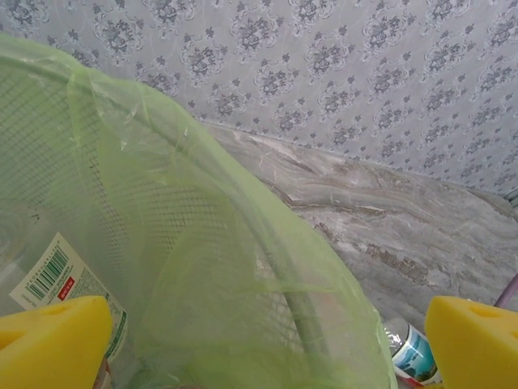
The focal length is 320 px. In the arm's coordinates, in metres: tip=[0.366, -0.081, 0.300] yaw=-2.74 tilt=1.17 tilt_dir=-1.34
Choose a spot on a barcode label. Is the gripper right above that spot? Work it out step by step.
Barcode label: at (54, 277)
Where the gripper would land: (228, 348)
Gap right in the image ≈ -0.083 m
Gap up in the image ≈ 0.040 m
Image right, in the arm's axes = (cos(yaw), sin(yaw)) = (cos(-2.74), sin(-2.74)) = (-0.920, -0.391)
Image up, in the arm's axes = (-sin(yaw), cos(yaw)) = (0.391, -0.920)
Move = gap right × image right + gap up × image up = -0.083 × (-0.920, -0.391) + 0.040 × (0.391, -0.920) = (0.092, -0.004) m
Target = tip + move = (0.366, -0.081) + (0.092, -0.004) = (0.458, -0.085) m
Length of the move = √(0.092² + (-0.004)²) = 0.092 m
Lined up (within 0.02 m)? 0.092 ≥ 0.02, so no
